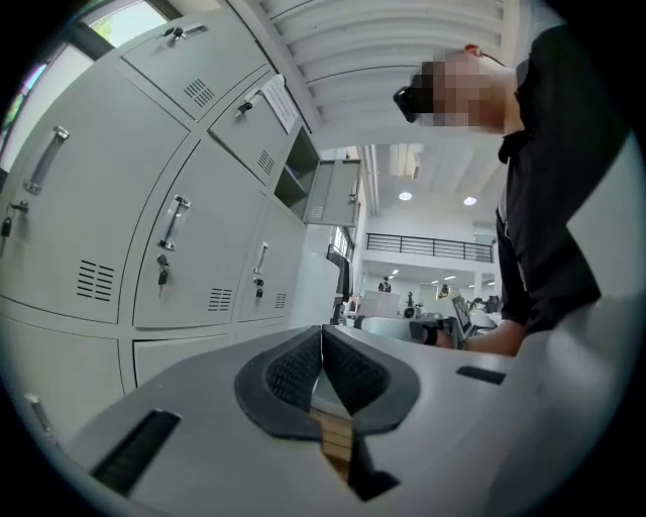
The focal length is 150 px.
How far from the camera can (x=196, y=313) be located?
11.55 inches

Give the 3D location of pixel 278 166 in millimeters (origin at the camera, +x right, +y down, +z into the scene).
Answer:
(-167, -337, 515)

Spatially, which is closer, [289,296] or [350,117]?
[289,296]

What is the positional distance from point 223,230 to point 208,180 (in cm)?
13.2

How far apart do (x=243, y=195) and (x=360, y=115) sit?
1733mm

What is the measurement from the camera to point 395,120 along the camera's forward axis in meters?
1.126

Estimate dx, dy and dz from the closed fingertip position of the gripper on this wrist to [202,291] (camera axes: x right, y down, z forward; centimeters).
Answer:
(-30.0, 3.4, 20.1)

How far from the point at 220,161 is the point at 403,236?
689.5cm

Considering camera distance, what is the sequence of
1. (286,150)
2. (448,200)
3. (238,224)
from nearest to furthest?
(238,224)
(286,150)
(448,200)

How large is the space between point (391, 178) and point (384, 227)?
224.4cm

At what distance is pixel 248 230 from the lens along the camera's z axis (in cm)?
43.8

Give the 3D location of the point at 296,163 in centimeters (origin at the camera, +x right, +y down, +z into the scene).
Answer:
(-16.1, -57.1, 85.1)

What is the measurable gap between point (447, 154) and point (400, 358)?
18.574ft

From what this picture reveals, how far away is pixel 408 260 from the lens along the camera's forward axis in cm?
595.6

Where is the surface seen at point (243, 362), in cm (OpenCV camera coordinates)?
(-3.8, 5.2, 6.0)

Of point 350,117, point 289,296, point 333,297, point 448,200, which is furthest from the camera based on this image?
point 448,200

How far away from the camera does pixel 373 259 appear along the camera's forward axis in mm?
6480

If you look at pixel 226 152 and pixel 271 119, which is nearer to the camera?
pixel 226 152

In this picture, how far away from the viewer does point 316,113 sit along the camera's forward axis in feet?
4.324

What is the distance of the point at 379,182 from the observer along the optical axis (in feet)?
16.736

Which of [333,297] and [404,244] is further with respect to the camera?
[404,244]

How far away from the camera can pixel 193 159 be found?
24.5 centimetres

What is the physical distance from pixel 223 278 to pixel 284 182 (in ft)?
1.903

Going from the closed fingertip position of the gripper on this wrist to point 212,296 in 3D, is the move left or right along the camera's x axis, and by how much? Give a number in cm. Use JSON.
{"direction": "left", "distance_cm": 29.1}

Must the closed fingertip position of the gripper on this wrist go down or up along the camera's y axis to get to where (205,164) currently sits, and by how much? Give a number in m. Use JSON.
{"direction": "up", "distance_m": 0.269}

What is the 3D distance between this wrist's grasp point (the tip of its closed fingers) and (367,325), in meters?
0.063

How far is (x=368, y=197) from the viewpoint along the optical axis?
5658 millimetres
